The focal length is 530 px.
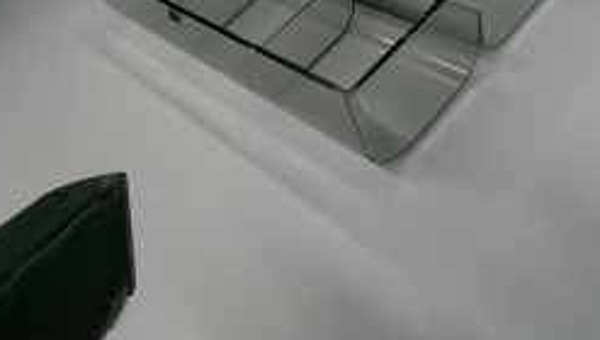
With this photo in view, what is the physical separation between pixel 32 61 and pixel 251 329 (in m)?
0.21

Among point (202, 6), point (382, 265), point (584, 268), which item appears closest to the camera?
point (584, 268)

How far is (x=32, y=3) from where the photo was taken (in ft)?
1.08

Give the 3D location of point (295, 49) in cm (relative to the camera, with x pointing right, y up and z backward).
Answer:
(-0.2, 5.2, -22.8)

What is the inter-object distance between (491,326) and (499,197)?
0.132ft

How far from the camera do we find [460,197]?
6.51 inches

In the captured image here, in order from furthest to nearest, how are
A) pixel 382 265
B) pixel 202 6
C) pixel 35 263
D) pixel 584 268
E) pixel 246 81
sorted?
pixel 202 6 → pixel 246 81 → pixel 382 265 → pixel 584 268 → pixel 35 263

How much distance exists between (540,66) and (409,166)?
6.1cm

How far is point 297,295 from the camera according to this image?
165 millimetres

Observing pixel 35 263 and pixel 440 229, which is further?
pixel 440 229

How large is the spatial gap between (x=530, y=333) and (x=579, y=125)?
2.80 inches

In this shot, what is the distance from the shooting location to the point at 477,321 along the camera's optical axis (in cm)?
14.3

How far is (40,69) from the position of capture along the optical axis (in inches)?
11.23

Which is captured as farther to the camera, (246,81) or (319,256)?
(246,81)

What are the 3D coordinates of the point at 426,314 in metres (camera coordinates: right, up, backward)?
(0.036, -0.041, -0.149)

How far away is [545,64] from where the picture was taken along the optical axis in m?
0.18

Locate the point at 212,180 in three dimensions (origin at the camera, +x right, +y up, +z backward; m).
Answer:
(-0.033, -0.004, -0.203)

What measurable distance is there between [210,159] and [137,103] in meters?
0.06

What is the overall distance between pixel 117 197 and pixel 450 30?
0.396 ft

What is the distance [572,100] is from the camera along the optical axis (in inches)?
6.76

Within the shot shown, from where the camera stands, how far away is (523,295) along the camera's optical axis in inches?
5.63

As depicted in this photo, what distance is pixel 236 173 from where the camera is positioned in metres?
0.20
